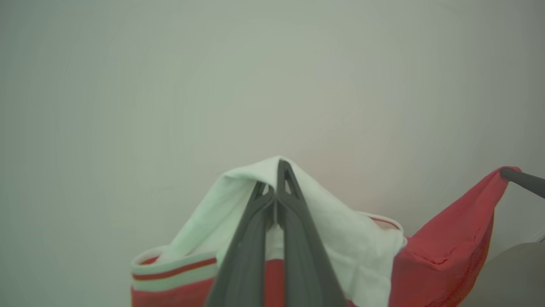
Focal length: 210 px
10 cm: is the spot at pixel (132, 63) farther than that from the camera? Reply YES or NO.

YES

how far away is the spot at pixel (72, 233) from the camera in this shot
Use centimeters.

The depth is 22.1 cm.

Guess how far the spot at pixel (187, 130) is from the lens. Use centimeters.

24.2 cm, roughly.

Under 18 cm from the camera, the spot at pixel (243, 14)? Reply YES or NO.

NO

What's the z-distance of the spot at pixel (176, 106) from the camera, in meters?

About 0.235 m from the camera.

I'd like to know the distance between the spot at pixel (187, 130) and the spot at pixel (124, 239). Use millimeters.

Close to 149 mm.

